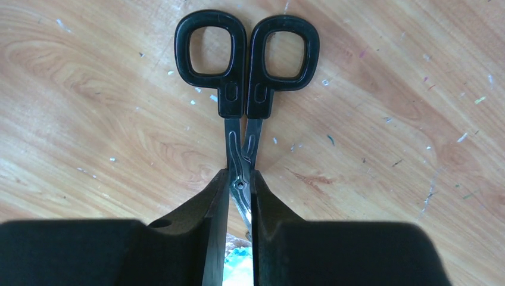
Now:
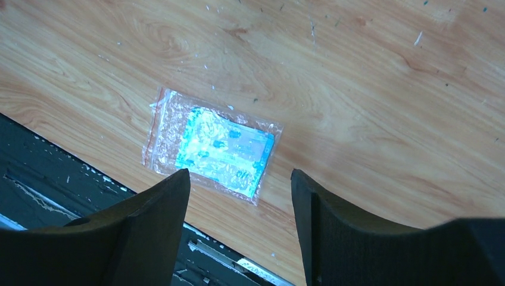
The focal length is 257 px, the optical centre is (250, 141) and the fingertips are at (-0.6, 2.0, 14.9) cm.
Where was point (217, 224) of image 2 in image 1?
out of view
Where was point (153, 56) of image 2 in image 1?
[173, 184]
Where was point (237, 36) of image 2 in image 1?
[314, 185]
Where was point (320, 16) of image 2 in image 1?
[448, 184]
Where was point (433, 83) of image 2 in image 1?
out of view
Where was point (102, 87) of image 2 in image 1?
[89, 206]
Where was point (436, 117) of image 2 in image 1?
out of view
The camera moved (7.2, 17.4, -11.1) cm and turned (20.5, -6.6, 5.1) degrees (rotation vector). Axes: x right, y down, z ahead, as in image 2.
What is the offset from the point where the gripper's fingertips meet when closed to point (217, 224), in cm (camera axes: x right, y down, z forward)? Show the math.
Match in image 1: out of view, so can't triangulate
Estimated depth ≈ 28.0 cm
Right of the camera = (x − centre x) × depth ÷ focal length = (217 − 250) × 28.0 ÷ 257 = -3.6 cm
Down from the camera = (y − centre y) × depth ÷ focal length = (224 − 141) × 28.0 ÷ 257 = 9.0 cm
Offset = (right, down, depth) − fingertips = (-3.6, 9.0, 28.0) − (-0.6, 2.0, 14.9) = (-3.0, 7.0, 13.1) cm
Between the fingers? no
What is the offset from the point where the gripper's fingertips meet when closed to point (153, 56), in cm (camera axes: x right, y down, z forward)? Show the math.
Match in image 1: (173, 184)
Lens distortion: small
With the camera's turn undone = (173, 184) rotated by (-20.5, 6.6, -5.1) degrees = (205, 293)
Disparity in y = 293 − 56 = 237 px
Pixels from centre = 293 − 141 = 152 px
Depth = (focal length × move down − pixels from centre × move ahead) ÷ disparity = (257 × 17.4 − 152 × (-11.1)) ÷ 237 = (4471.8 − (-1687.2)) ÷ 237 = 6159 ÷ 237 = 26.0 cm
Right of the camera = (x − centre x) × depth ÷ focal length = (153 − 250) × 26.0 ÷ 257 = -9.8 cm
Down from the camera = (y − centre y) × depth ÷ focal length = (56 − 141) × 26.0 ÷ 257 = -8.6 cm
Offset = (right, down, depth) − fingertips = (-9.8, -8.6, 26.0) − (-0.6, 2.0, 14.9) = (-9.2, -10.6, 11.1) cm
Between the fingers? no
